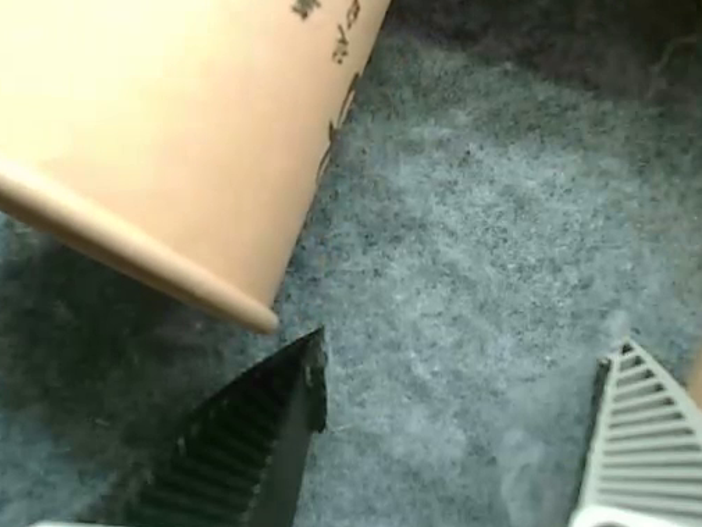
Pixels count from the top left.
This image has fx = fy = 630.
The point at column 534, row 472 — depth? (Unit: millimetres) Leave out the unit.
136
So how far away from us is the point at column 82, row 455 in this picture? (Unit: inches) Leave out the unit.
5.2
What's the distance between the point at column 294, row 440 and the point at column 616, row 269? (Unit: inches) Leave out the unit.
3.3
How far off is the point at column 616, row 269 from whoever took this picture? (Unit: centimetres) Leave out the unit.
14.2
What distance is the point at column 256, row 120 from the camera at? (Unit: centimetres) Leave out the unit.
8.7
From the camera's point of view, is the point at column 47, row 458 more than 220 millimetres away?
no
